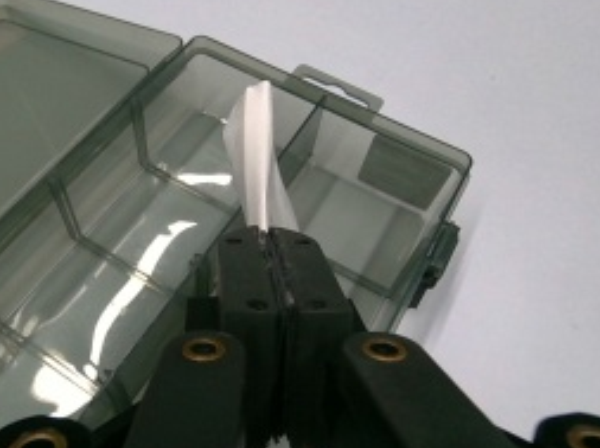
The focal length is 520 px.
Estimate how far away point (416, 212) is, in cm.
23.4
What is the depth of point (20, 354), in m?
0.19
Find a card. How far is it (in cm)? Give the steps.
Position in the image: (259, 167)
Opposite edges: (244, 96), (269, 227)
Span in pixels = sqrt((269 - 244)^2 + (227 - 96)^2) = 133 px
True span ≈ 3.1 cm
Depth = focal length * true span / span in pixels = 520 * 3.1 / 133 = 12.1 cm
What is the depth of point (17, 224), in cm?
18.6
